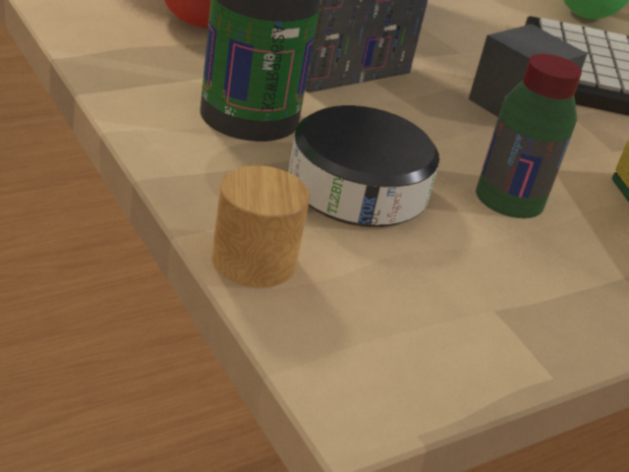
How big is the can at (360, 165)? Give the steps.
Actual span ~ 8.2 cm
Endpoints: (291, 153), (434, 178)
Apparent span = sqrt((434 - 291)**2 + (178 - 153)**2) = 145 px
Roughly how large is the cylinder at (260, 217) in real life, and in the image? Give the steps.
Actual span ~ 6.1 cm
Endpoints: (252, 287), (267, 167)
Apparent span = sqrt((267 - 252)**2 + (287 - 167)**2) = 121 px
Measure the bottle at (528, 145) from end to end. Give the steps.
Actual span ~ 9.6 cm
Endpoints: (505, 214), (558, 56)
Apparent span = sqrt((558 - 505)**2 + (214 - 56)**2) = 167 px
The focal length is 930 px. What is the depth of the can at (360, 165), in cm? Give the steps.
Depth = focal length * actual span / apparent span = 930 * 8.2 / 145 = 52.6 cm
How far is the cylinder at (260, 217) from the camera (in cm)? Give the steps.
Depth = focal length * actual span / apparent span = 930 * 6.1 / 121 = 46.9 cm
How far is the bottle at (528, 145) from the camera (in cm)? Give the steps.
Depth = focal length * actual span / apparent span = 930 * 9.6 / 167 = 53.5 cm
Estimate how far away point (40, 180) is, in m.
1.668
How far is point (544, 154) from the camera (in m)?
0.534
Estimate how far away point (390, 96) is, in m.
0.661
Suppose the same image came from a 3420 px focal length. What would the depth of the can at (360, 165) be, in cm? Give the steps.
Depth = focal length * actual span / apparent span = 3420 * 8.2 / 145 = 193.4 cm
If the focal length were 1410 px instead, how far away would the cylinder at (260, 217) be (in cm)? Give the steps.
Depth = focal length * actual span / apparent span = 1410 * 6.1 / 121 = 71.1 cm
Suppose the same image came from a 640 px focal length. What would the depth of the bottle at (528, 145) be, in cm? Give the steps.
Depth = focal length * actual span / apparent span = 640 * 9.6 / 167 = 36.8 cm
